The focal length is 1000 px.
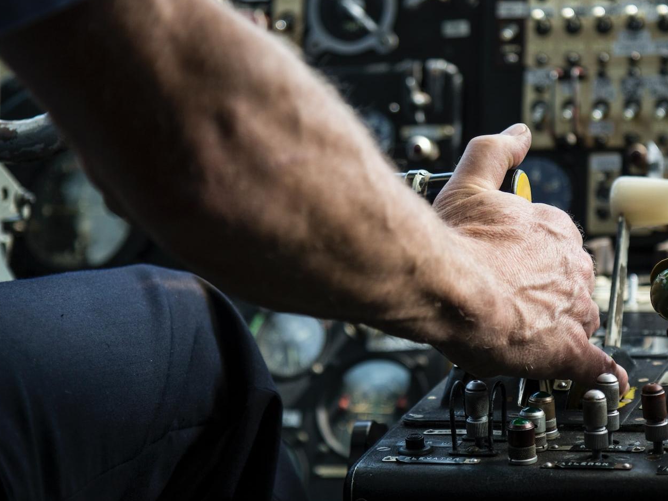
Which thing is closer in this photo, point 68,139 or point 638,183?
point 68,139

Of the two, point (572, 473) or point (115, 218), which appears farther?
point (115, 218)

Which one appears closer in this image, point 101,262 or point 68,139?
point 68,139

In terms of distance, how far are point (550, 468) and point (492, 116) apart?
2.38 meters

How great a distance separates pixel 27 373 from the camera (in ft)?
2.28

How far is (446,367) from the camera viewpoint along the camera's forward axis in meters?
2.49

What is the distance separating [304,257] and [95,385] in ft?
0.89

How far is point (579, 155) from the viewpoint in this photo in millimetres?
2916

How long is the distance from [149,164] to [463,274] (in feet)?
0.81

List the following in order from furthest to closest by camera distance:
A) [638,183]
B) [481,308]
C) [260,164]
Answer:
[638,183], [481,308], [260,164]

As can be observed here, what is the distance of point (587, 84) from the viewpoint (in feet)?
9.63

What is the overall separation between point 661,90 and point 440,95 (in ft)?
2.14

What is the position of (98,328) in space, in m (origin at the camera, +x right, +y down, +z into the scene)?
(-0.18, 0.06, 0.77)

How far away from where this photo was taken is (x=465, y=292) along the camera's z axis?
657 mm

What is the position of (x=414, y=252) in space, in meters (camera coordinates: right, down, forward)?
(0.05, 0.00, 0.59)

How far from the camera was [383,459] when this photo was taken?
2.57ft

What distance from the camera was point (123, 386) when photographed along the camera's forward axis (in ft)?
2.48

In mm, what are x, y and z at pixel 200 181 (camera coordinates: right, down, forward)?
(-65, -34, 489)

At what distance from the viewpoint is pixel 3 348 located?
70cm

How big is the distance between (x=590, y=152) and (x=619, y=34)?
36 cm

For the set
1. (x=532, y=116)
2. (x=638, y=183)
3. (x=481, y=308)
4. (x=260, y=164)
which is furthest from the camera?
(x=532, y=116)

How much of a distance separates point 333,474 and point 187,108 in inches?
100

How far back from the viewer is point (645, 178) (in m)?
1.17
